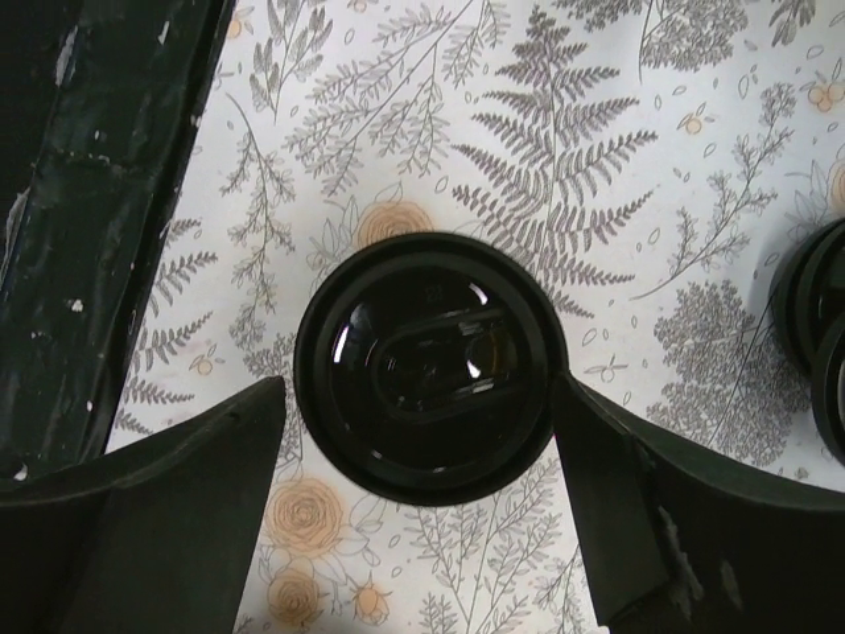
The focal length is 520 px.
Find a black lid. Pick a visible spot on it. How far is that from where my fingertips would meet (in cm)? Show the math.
Where the fingertips would meet: at (418, 389), depth ≈ 14.9 cm
Black lid: at (429, 353), depth ≈ 15.0 cm
Forward = object depth - fingertip depth = 15.0 - 14.9 = 0.1 cm
Right of the fingertips ≈ 0.3 cm
Down from the fingertips ≈ -1.0 cm
Total distance = sqrt(forward^2 + right^2 + down^2) = sqrt(0.1^2 + 0.3^2 + (-1.0)^2) = 1.0 cm
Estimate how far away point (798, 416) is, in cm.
25.4
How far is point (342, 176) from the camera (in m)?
0.262
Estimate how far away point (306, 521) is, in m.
0.261
